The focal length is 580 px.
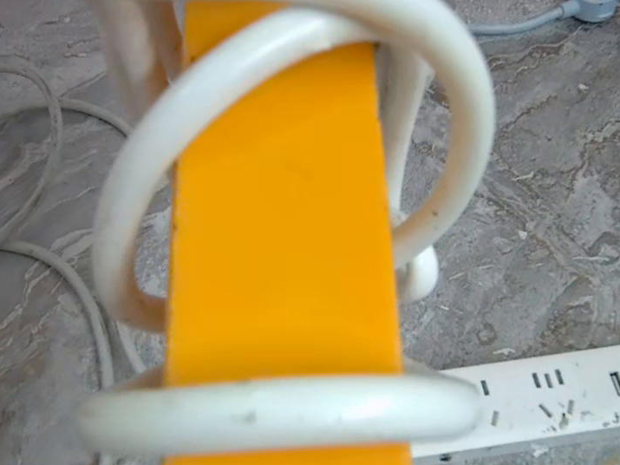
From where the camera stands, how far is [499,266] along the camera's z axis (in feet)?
1.19

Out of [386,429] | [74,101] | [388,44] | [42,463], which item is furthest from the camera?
[74,101]

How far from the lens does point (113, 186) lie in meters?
0.08

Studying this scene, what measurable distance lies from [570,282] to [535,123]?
0.12m

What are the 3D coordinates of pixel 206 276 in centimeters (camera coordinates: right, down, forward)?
(-1.3, 0.5, 7.2)

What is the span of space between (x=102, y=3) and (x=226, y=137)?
0.076 ft

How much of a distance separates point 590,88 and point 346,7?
426 millimetres

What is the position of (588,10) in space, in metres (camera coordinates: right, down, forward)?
(0.219, -0.162, 0.471)

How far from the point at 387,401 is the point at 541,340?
30.5cm

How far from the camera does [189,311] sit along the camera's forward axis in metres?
0.07

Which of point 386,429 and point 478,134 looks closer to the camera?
point 386,429

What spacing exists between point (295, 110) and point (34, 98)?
397 millimetres

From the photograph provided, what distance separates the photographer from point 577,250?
371mm

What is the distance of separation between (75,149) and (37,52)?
9.7 cm

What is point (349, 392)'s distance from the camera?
0.06 m

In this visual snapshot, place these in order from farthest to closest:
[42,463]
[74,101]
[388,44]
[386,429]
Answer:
1. [74,101]
2. [42,463]
3. [388,44]
4. [386,429]

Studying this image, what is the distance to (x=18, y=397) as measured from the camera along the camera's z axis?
31.2cm

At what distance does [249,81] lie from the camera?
0.07 m

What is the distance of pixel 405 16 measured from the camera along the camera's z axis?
0.08 m

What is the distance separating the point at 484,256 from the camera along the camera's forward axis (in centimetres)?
36.6

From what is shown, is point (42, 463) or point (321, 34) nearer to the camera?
point (321, 34)

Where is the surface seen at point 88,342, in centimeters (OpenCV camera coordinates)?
(-12.7, 5.9, 32.9)
